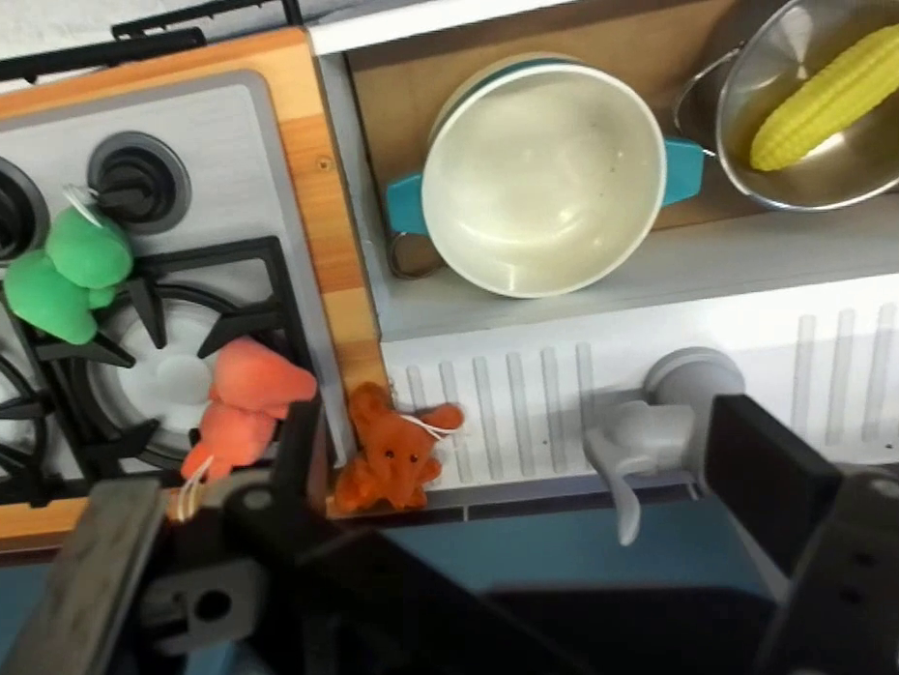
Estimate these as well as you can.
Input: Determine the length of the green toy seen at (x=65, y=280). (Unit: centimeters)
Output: 6.1 centimeters
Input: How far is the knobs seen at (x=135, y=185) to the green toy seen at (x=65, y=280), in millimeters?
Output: 54 millimeters
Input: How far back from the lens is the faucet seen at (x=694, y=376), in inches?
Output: 14.1 inches
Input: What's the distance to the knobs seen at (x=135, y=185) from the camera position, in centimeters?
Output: 32.3 centimeters
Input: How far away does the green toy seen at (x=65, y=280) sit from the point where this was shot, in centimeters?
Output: 32.4 centimeters
